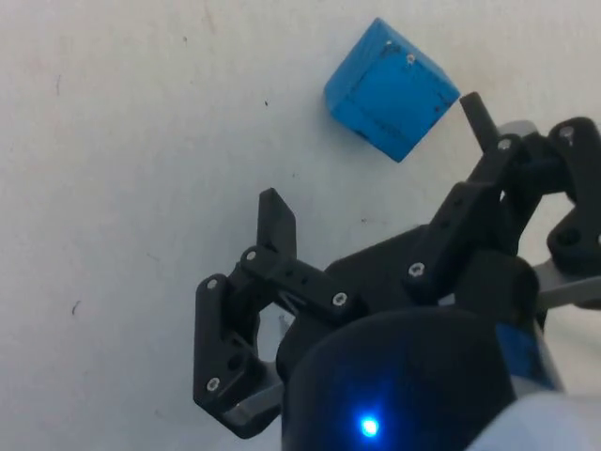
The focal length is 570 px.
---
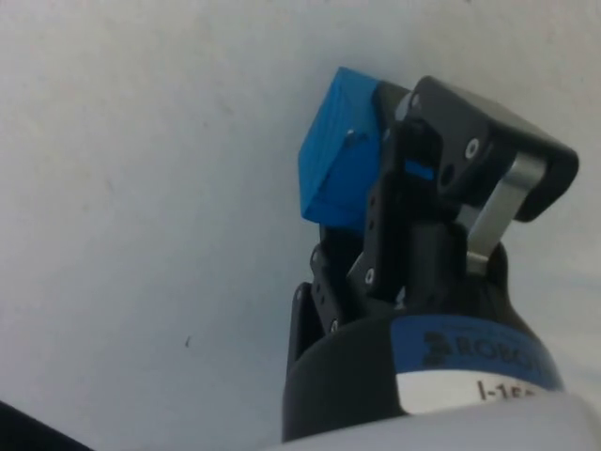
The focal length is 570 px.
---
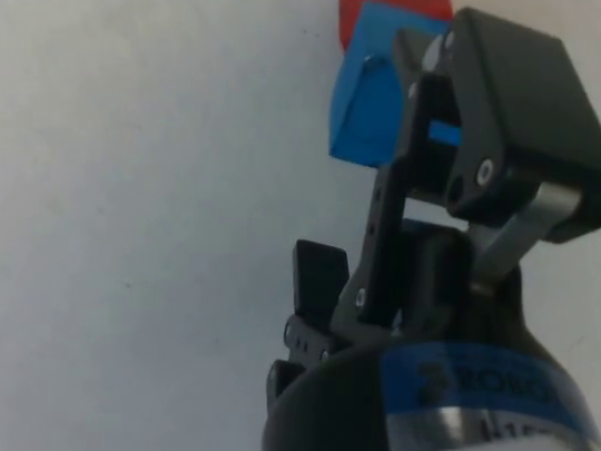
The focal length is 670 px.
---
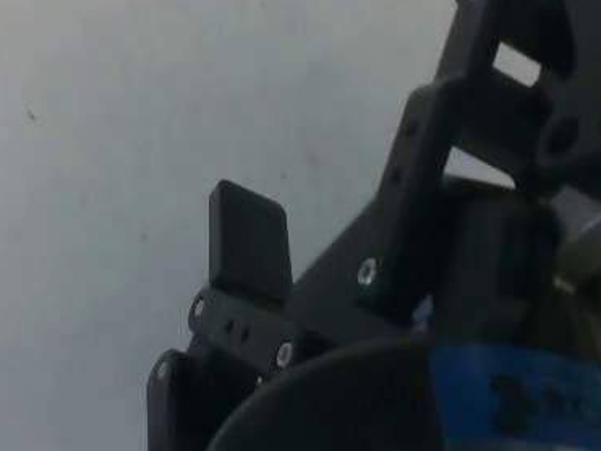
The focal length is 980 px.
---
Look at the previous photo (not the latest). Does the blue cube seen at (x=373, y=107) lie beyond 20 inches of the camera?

no

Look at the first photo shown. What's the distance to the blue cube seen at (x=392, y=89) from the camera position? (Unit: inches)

11.6 inches

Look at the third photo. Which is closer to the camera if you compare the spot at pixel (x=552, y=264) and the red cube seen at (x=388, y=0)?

the red cube seen at (x=388, y=0)

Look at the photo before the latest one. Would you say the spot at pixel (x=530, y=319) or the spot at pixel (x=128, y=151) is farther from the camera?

the spot at pixel (x=530, y=319)

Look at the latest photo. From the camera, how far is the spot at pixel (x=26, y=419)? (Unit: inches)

23.2 inches

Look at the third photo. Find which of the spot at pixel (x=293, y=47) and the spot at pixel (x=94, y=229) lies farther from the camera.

the spot at pixel (x=94, y=229)

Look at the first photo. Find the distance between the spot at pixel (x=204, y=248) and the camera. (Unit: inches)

16.0 inches

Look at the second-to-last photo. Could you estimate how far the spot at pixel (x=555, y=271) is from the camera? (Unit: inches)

17.8 inches

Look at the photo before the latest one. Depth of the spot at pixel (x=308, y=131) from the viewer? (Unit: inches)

15.3 inches

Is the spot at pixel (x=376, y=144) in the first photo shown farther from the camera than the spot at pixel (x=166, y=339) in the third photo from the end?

no

